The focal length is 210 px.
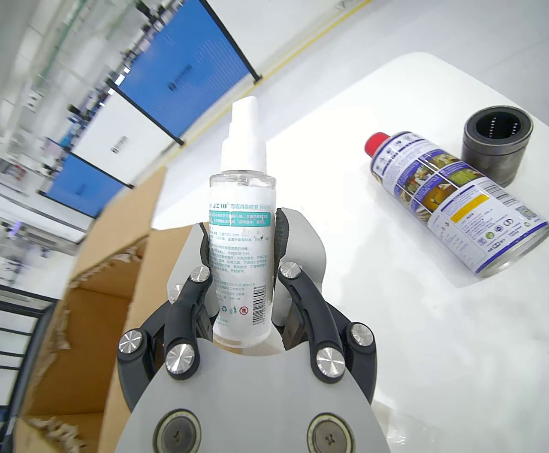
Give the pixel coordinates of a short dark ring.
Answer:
[497,143]

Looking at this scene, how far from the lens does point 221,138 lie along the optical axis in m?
2.482

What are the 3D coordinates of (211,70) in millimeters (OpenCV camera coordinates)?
(-604, -1733, 2428)

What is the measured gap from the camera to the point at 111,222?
358 millimetres

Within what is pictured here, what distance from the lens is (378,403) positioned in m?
0.179

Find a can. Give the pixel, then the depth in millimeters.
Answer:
[454, 202], 162 millimeters

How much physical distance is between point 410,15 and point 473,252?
2372 millimetres

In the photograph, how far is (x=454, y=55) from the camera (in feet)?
3.639

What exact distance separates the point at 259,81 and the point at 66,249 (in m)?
4.394

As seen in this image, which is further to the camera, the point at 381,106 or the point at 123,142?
the point at 123,142

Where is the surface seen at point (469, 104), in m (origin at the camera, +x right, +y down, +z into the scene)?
(0.283, -0.151, 0.252)

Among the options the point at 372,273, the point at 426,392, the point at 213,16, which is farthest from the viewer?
the point at 213,16

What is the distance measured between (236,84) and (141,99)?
3.969 feet

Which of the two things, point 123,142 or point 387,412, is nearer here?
point 387,412

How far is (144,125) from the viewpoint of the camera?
2.848 m

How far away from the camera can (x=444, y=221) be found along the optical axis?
16.7cm

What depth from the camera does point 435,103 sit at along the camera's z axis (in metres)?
0.284

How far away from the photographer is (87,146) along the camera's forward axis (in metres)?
2.974

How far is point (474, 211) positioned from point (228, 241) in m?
0.192
